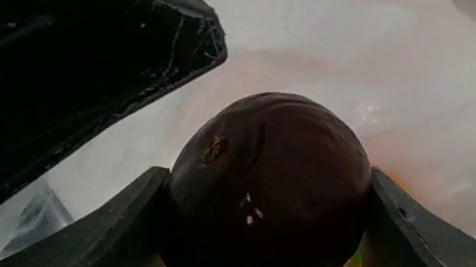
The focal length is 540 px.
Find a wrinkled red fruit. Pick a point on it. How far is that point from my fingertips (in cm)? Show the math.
Where the fingertips would meet: pixel (265, 181), depth: about 14.9 cm
Wrinkled red fruit: pixel (262, 226), depth: about 11.0 cm
Forward = object depth - fingertip depth = 11.0 - 14.9 = -3.9 cm
Right of the fingertips: about 0.0 cm
Down from the fingertips: about 0.4 cm
Total distance = sqrt(forward^2 + right^2 + down^2) = sqrt((-3.9)^2 + 0.0^2 + 0.4^2) = 3.9 cm
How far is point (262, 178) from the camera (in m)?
0.11
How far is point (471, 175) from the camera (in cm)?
30.1
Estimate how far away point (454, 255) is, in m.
0.09
